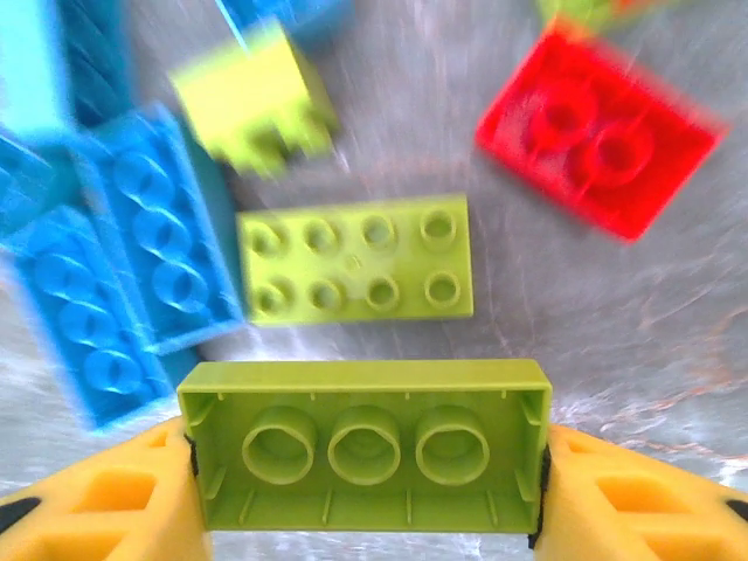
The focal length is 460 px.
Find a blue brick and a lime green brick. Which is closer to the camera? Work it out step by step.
Blue brick: at (159, 195), depth ≈ 13.3 cm
Lime green brick: at (378, 444), depth ≈ 8.2 cm
Depths: 8.2 < 13.3
Answer: lime green brick
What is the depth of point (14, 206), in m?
0.140
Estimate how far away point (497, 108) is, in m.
0.112
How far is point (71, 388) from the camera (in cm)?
14.1
